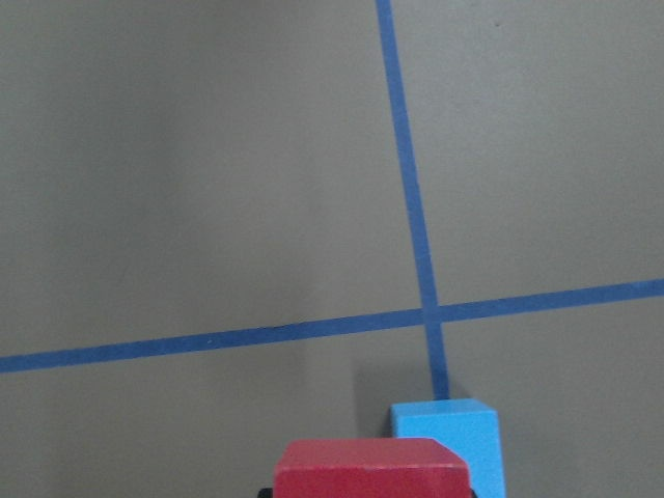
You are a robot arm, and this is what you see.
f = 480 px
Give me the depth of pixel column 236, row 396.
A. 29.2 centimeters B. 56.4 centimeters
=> A. 29.2 centimeters
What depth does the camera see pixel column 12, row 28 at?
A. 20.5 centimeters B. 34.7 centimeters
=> B. 34.7 centimeters
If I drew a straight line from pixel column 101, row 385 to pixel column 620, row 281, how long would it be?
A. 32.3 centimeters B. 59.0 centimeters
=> A. 32.3 centimeters
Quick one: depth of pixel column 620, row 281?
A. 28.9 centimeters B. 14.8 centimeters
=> A. 28.9 centimeters
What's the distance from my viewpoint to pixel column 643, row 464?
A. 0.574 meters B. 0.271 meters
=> B. 0.271 meters
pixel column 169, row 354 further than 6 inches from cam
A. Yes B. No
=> A. Yes
